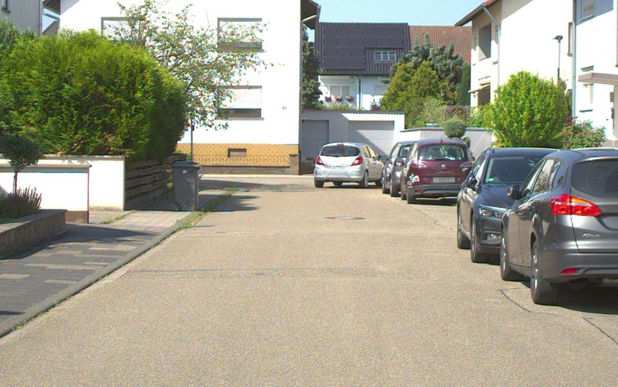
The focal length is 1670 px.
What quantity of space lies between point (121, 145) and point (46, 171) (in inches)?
236

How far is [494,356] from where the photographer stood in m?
12.1

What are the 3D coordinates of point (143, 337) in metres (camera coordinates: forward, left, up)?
(12.99, 1.29, -1.12)

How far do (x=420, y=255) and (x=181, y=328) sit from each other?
886cm

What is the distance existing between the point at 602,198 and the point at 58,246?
9.86 meters

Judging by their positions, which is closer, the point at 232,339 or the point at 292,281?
the point at 232,339

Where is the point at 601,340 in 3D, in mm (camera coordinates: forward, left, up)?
(13235, -2303, -1152)

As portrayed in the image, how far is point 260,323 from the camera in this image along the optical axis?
14004 mm

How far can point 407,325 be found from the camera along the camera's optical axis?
13938 mm

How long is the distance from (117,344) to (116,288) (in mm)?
4947

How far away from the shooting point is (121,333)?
13.4 m

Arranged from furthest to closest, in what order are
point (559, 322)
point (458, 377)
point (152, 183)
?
point (152, 183), point (559, 322), point (458, 377)

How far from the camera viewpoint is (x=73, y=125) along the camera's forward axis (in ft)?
115

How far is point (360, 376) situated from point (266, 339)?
202 centimetres

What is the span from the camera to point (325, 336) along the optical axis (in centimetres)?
1304

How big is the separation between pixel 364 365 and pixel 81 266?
349 inches

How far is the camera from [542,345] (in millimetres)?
12796

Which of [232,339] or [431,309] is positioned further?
[431,309]

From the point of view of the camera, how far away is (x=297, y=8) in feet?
229

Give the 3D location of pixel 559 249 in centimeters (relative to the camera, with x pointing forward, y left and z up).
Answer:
(1514, -226, -50)

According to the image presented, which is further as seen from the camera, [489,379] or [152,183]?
[152,183]

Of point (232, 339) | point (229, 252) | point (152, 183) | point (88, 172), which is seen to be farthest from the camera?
point (152, 183)

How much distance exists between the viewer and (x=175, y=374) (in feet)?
36.1
